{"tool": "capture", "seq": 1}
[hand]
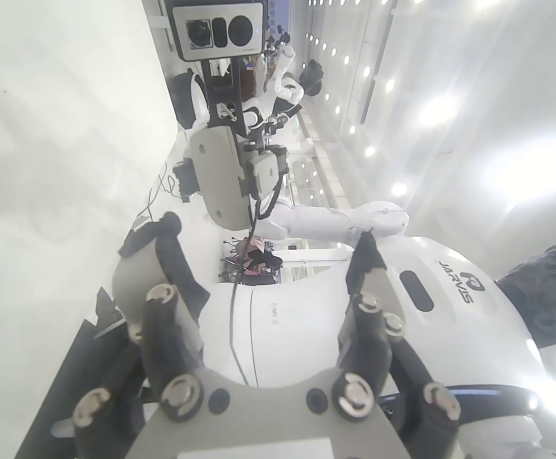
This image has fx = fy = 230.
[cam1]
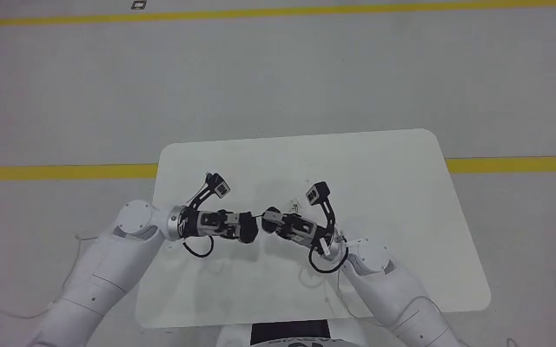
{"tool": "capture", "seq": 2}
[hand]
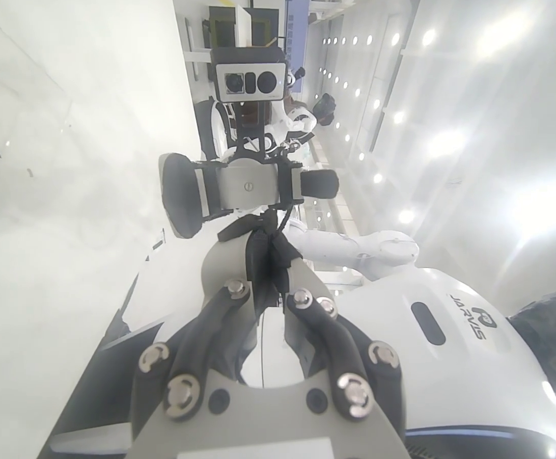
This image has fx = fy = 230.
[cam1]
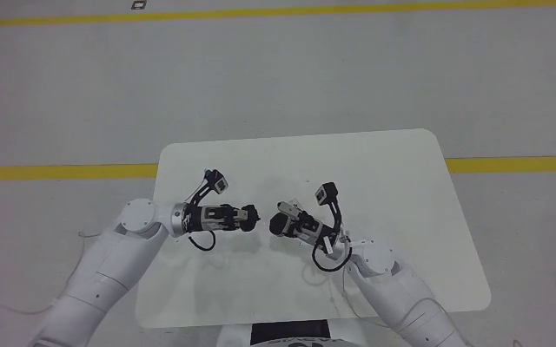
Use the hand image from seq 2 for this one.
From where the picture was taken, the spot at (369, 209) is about 5.7 meters away.
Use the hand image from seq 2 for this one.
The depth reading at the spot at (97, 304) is 0.3 meters.
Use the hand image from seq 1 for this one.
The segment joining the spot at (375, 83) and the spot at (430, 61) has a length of 1.5 meters.
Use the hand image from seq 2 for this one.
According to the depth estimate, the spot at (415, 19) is 4.6 meters from the camera.
